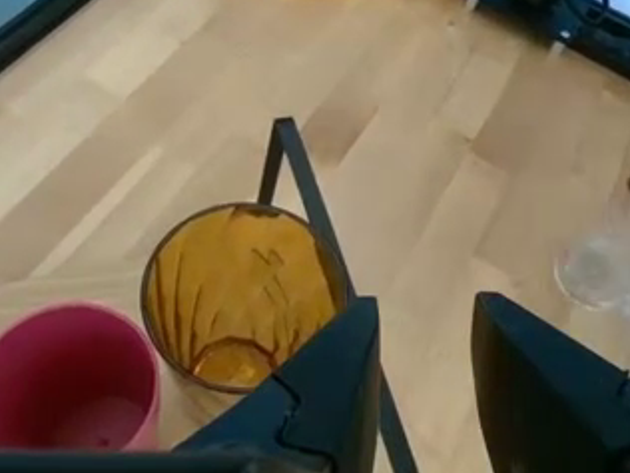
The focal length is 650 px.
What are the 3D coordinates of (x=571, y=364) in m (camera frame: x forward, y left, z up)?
(0.074, -0.030, -0.015)

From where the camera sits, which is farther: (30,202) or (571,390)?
(30,202)

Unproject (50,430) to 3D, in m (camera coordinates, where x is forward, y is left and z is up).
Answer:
(0.357, 0.141, -0.104)

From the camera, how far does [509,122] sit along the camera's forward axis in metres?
0.63

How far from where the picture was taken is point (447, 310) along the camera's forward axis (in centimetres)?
51.9

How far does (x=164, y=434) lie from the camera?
0.40 m

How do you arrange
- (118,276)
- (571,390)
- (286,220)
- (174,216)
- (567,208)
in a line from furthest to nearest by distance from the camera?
(567,208)
(174,216)
(118,276)
(286,220)
(571,390)

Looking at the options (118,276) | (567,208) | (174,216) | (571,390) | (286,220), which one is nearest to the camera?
(571,390)

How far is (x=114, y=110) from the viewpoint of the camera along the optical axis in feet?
1.83

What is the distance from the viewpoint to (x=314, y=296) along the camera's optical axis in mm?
329

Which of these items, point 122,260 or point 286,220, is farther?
point 122,260

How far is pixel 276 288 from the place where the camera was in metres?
0.36

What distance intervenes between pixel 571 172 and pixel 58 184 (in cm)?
46.1

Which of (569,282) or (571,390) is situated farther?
(569,282)

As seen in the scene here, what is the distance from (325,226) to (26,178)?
0.29 m

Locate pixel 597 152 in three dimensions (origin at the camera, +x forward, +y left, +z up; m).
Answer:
(0.635, -0.286, 0.085)

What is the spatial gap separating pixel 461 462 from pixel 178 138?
342 millimetres

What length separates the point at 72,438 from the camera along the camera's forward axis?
14.66 inches

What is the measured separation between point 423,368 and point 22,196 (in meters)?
0.33

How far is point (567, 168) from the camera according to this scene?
0.62 metres

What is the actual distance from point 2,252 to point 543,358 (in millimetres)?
474

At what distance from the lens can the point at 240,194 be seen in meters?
0.54

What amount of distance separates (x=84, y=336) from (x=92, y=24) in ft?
1.27
